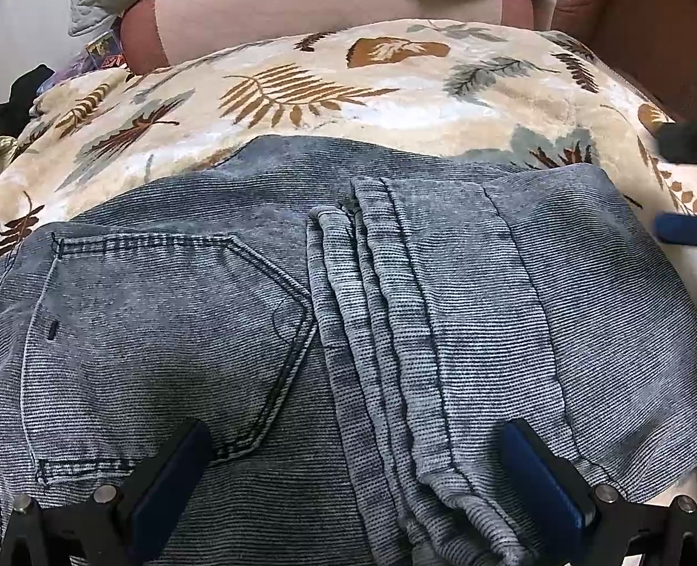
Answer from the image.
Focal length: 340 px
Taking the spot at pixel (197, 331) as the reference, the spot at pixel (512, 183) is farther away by four centimetres.
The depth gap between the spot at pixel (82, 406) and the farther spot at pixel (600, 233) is five centimetres.
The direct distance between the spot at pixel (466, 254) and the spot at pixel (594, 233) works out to eight centimetres.
